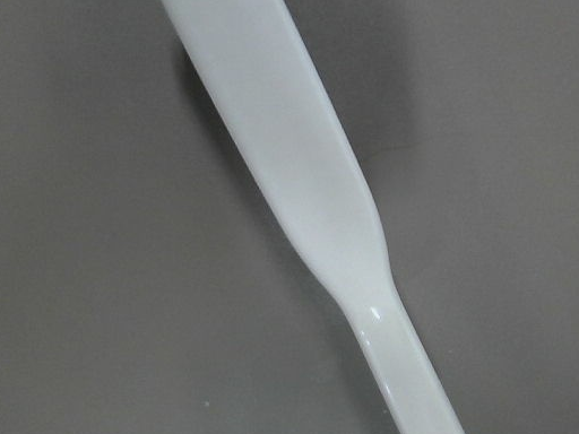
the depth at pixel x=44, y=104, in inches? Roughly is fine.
About 10 in.
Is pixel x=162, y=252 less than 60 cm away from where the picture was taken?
Yes.
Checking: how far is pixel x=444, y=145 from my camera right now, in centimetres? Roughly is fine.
About 27 cm.
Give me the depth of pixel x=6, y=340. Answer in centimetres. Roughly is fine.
About 29 cm.
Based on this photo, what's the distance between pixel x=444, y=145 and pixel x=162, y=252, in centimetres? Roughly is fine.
About 16 cm.
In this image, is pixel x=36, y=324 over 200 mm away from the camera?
Yes.
